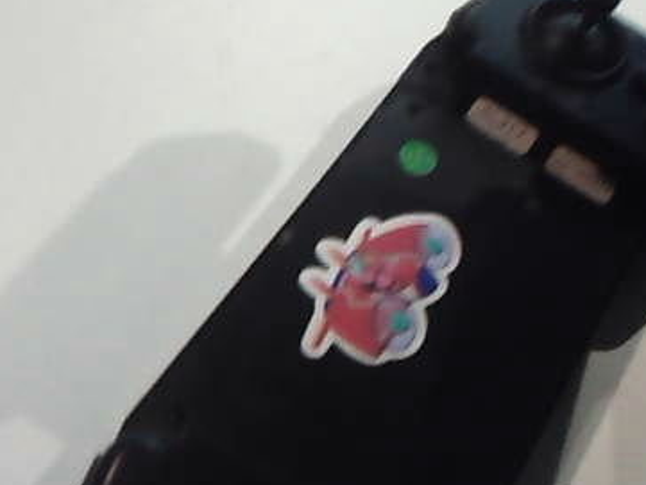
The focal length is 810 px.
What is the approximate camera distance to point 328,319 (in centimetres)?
19.3

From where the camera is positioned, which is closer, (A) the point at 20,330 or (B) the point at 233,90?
(A) the point at 20,330

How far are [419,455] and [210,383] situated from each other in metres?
0.050

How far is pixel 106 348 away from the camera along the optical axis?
0.207 meters

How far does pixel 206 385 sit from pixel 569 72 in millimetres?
129

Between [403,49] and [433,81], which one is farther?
[403,49]

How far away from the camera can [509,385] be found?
192 mm

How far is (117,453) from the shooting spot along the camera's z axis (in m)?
0.165

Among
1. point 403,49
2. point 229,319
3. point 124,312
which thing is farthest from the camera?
point 403,49

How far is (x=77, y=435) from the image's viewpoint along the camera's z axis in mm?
197

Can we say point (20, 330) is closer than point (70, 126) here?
Yes

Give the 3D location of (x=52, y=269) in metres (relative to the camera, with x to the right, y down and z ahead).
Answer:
(-0.070, 0.007, 0.211)

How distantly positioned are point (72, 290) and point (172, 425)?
5.6 cm

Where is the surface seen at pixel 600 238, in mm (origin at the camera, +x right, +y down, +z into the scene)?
(74, -1, 214)

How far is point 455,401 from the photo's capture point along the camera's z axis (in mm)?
188

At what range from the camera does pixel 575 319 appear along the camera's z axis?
0.665ft

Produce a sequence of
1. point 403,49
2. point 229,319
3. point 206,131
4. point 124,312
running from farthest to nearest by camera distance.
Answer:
point 403,49
point 206,131
point 124,312
point 229,319

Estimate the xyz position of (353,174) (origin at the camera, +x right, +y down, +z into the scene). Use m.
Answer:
(0.008, -0.018, 0.213)

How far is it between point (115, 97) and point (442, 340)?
0.117 meters

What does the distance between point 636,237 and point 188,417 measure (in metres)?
0.126

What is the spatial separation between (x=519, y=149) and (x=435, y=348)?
64mm

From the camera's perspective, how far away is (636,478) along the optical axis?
0.222 metres

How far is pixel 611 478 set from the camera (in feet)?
0.724
